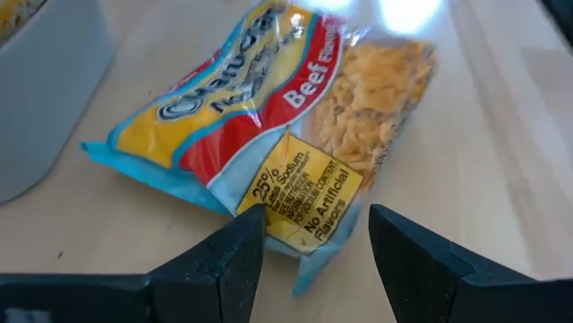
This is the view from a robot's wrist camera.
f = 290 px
whether the spot at 185,173 is farther from the viewer than the spot at 457,207
no

the spot at 276,46 vs the spot at 286,181, which is further away
the spot at 276,46

Tell which is farther away: the spot at 493,43 or the spot at 18,248.
the spot at 493,43

More than 0.28 metres between the camera and the spot at 500,247?
no

Find the distance between the spot at 493,43 and the spot at 500,247.
0.173 metres

